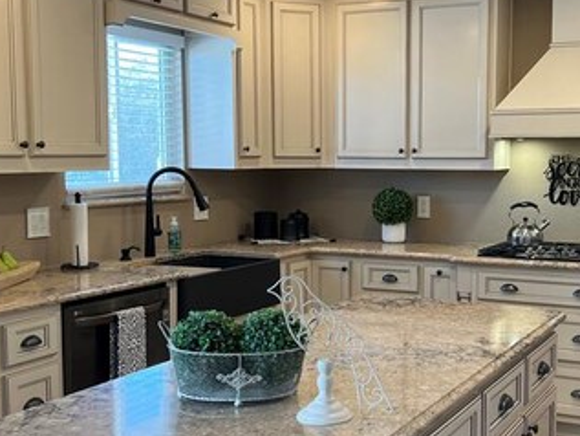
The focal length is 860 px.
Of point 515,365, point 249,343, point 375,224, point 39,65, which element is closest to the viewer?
point 249,343

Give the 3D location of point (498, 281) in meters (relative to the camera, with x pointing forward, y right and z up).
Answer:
(4.26, 1.05, -0.32)

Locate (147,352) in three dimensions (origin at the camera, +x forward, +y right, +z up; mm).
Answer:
(3584, -574, -549)

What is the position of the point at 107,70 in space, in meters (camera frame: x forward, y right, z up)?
(3.92, -0.79, 0.64)

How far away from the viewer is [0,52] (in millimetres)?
3356

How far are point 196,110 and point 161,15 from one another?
0.82 meters

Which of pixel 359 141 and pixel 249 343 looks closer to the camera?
pixel 249 343

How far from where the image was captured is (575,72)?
171 inches

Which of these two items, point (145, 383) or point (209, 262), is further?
point (209, 262)

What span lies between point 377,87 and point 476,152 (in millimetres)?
688

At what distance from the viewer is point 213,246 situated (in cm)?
496

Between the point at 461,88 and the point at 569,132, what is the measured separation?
2.16ft

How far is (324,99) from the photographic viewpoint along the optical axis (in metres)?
5.04

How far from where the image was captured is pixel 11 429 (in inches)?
66.2

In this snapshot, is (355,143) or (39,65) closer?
(39,65)

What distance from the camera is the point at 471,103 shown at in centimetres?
463

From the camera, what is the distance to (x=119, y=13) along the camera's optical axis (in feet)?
12.7

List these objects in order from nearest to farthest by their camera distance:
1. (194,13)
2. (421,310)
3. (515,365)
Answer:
1. (515,365)
2. (421,310)
3. (194,13)

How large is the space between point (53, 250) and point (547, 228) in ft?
8.55

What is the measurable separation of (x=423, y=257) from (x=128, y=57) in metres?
1.83

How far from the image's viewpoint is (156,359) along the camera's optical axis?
369 centimetres

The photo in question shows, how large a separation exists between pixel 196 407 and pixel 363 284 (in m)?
3.00

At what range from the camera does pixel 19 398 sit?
300 centimetres
